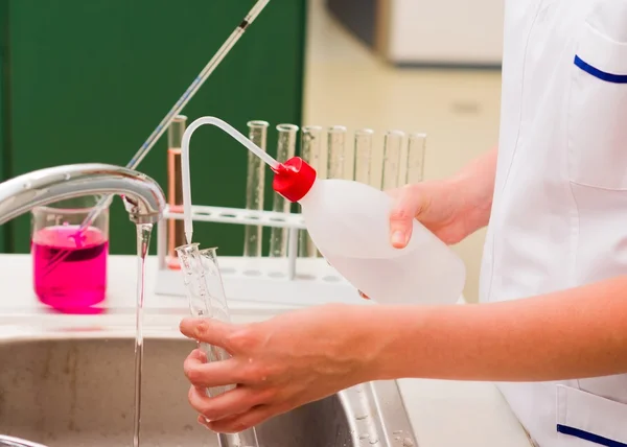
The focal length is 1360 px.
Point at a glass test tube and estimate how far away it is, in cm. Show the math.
Position in the image: (175, 189)
Endpoints: (173, 268), (177, 115)
Span in the image = √((177 - 173)² + (268 - 115)²) = 153 px
Physical span ≈ 15.5 cm
Distance from the camera = focal length × physical span / span in the image = 1360 × 15.5 / 153 = 137.8 cm
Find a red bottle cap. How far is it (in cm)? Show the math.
Position in the image: (294, 179)
Endpoints: (281, 194), (306, 163)
Span in the image = √((306 - 281)² + (194 - 163)²) = 40 px
Physical span ≈ 3.2 cm
Distance from the camera = focal length × physical span / span in the image = 1360 × 3.2 / 40 = 108.8 cm
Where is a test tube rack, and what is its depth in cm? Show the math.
Position in the image: (276, 269)
Endpoints: (157, 292), (420, 173)
Span in the image = √((420 - 157)² + (292 - 173)²) = 289 px
Physical span ≈ 29.5 cm
Distance from the camera = focal length × physical span / span in the image = 1360 × 29.5 / 289 = 138.8 cm
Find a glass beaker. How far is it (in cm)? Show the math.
Position in the image: (70, 255)
Endpoints: (68, 200), (71, 312)
Span in the image = √((71 - 68)² + (312 - 200)²) = 112 px
Physical span ≈ 10.9 cm
Distance from the camera = focal length × physical span / span in the image = 1360 × 10.9 / 112 = 132.4 cm
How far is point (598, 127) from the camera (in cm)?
102.8
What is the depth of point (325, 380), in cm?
97.3
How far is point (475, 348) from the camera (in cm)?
98.4
